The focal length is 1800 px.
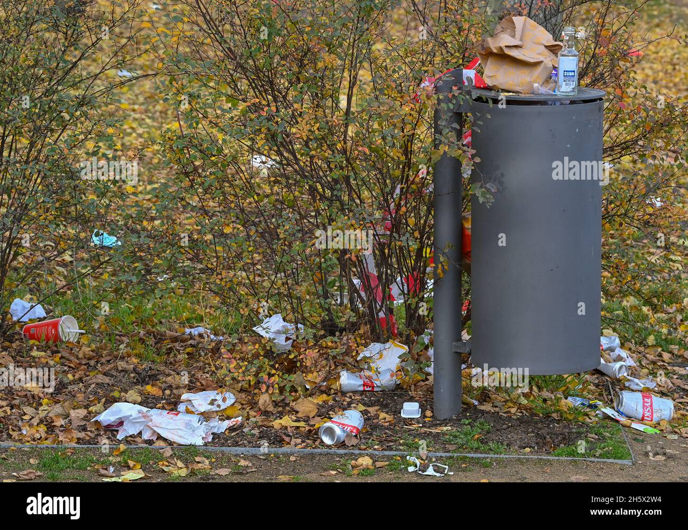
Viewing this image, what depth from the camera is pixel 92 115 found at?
32.7 ft

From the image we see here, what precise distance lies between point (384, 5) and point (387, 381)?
6.94 ft

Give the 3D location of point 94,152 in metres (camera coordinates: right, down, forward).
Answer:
(-1.31, -0.59, 9.47)

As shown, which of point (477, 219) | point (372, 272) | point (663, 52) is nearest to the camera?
point (477, 219)

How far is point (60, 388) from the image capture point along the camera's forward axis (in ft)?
30.7

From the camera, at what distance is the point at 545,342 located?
7.89 m

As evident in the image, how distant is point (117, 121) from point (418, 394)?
7.15 feet

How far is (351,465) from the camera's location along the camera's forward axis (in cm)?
791

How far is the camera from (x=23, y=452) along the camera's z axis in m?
8.00

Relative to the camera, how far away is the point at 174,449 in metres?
8.20

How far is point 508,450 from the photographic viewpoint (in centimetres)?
820

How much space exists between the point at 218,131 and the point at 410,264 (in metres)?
1.29

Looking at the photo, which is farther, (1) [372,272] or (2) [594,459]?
(1) [372,272]

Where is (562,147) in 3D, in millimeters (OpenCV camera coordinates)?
(926, -496, 7605)

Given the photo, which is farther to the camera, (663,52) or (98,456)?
(663,52)

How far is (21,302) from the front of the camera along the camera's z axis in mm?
11062

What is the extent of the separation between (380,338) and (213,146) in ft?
4.69

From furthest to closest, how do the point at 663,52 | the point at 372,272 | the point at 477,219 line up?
the point at 663,52 > the point at 372,272 > the point at 477,219

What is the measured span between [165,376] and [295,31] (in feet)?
7.34

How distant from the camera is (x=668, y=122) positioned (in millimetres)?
9133

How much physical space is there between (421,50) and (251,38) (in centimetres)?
95

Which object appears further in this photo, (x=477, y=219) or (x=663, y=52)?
(x=663, y=52)

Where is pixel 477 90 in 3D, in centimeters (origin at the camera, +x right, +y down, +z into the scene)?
(58, -76, 780)
